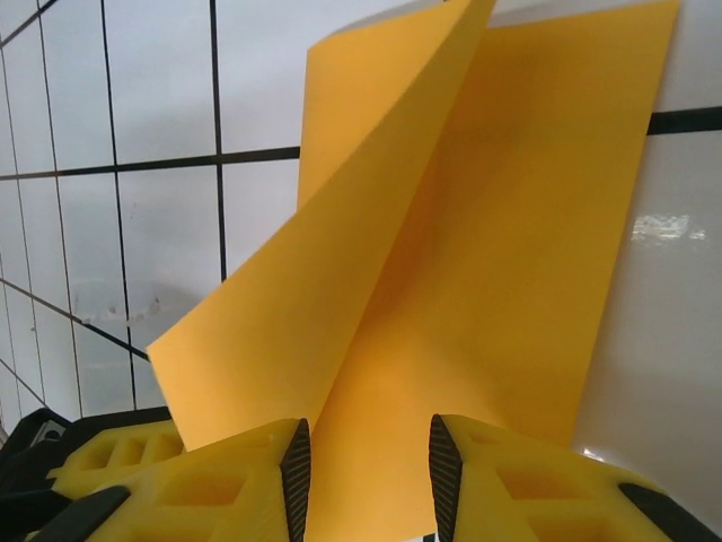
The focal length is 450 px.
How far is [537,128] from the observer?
9.3cm

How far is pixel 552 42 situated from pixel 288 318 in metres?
0.08

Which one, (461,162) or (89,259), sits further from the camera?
(89,259)

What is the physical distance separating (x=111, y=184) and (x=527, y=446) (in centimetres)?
24.8

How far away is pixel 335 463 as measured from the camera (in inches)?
5.17

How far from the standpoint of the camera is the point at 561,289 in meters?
0.09

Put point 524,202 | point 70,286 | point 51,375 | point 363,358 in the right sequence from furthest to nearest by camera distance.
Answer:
point 51,375 → point 70,286 → point 363,358 → point 524,202

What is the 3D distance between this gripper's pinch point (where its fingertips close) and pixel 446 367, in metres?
0.03

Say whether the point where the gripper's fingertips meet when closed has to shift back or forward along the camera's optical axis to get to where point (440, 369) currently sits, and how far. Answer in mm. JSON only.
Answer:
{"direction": "forward", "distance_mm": 20}

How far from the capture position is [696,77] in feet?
0.25

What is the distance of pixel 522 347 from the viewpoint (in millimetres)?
99

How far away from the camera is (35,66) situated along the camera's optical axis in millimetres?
298

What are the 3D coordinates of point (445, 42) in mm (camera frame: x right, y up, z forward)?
(18, 51, 97)

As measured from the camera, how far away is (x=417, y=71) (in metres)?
0.11

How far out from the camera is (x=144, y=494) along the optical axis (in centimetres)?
6.2

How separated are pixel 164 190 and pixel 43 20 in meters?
0.18

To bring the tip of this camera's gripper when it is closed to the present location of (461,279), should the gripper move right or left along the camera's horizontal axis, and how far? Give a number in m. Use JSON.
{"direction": "right", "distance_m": 0.022}

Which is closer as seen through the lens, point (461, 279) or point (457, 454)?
point (457, 454)

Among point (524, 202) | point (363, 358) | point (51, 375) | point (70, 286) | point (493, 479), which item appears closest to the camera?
point (493, 479)

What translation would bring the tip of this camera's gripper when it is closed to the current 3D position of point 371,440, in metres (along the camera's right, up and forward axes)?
(0.001, -0.012, 0.033)

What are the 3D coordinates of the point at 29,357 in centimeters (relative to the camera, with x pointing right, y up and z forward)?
(-31.0, -7.6, 41.3)

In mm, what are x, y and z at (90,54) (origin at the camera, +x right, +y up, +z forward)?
(-146, 119, 239)

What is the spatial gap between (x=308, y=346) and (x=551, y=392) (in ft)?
0.18

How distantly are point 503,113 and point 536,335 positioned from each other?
49mm

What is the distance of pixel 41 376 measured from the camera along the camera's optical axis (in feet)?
1.29

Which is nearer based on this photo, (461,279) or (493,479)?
(493,479)

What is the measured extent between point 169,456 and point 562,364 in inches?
4.66
